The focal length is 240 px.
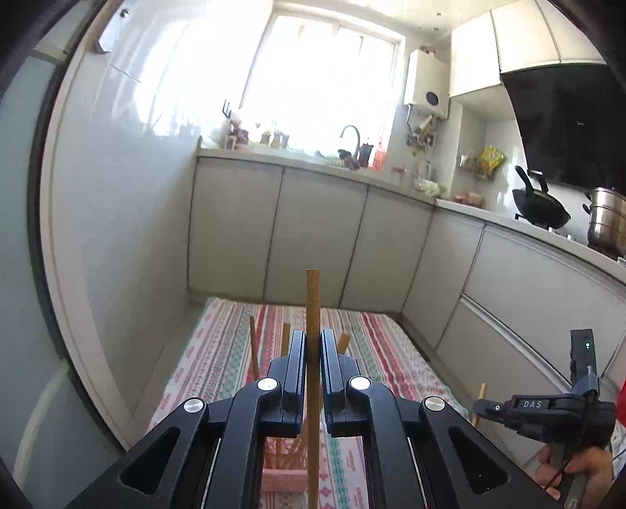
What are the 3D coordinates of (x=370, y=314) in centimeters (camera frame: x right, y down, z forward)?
(18.2, 12.9, 76.5)

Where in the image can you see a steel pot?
(607, 219)

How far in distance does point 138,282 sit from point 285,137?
1324mm

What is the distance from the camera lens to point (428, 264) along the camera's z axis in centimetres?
118.2

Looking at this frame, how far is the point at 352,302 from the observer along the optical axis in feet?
4.26

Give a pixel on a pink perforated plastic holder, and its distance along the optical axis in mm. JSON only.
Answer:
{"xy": [282, 476], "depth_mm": 192}

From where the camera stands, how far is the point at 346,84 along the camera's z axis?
1403 mm

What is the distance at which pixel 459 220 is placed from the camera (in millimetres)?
960

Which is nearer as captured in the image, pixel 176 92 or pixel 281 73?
pixel 176 92

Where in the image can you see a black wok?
[540, 204]

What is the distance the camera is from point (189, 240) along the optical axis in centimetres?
103.8

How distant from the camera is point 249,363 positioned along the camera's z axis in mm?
468

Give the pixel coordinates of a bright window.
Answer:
(321,78)

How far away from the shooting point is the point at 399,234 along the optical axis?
3.894 feet

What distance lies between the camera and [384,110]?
1506mm

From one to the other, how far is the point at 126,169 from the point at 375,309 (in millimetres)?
1313

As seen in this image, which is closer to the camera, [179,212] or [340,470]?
[340,470]

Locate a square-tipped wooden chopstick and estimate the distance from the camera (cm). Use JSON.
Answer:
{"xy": [313, 309], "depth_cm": 12.3}

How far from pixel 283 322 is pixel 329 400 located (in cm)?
58.1

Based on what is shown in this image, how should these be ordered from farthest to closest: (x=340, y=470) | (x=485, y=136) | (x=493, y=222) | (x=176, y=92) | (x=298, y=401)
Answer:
1. (x=485, y=136)
2. (x=493, y=222)
3. (x=176, y=92)
4. (x=340, y=470)
5. (x=298, y=401)

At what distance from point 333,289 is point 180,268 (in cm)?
76.5

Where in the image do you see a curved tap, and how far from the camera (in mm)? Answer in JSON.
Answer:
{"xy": [358, 143], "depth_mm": 1351}

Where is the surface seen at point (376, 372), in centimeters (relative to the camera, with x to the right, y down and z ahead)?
(14.6, 22.7, 51.9)
